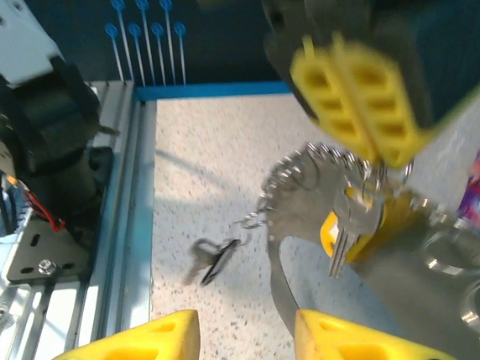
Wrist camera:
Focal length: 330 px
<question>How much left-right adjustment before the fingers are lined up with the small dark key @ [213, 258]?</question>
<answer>left: 3 centimetres</answer>
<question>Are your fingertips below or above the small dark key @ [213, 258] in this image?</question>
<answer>below</answer>
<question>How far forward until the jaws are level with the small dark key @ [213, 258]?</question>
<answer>19 centimetres</answer>
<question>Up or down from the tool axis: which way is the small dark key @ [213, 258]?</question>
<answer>down</answer>
